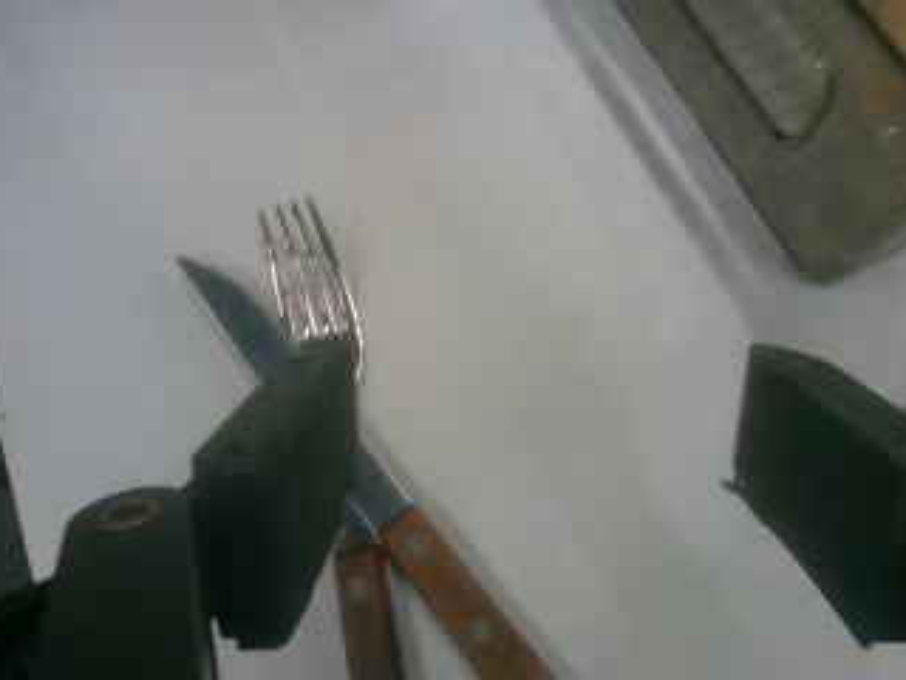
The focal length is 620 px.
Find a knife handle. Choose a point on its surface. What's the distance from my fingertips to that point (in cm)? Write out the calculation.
Where the fingertips would meet: pixel (540, 376), depth ≈ 11.2 cm
Knife handle: pixel (494, 647), depth ≈ 15.9 cm
Forward = object depth − fingertip depth = 15.9 − 11.2 = 4.7 cm
Right of the fingertips ≈ -0.8 cm
Down from the fingertips ≈ 7.3 cm
Straight-line distance = √(forward² + right² + down²) = √(4.7² + (-0.8)² + 7.3²) = 8.7 cm
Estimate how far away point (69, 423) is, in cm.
19.1
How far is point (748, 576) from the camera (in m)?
0.173
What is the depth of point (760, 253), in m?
0.203
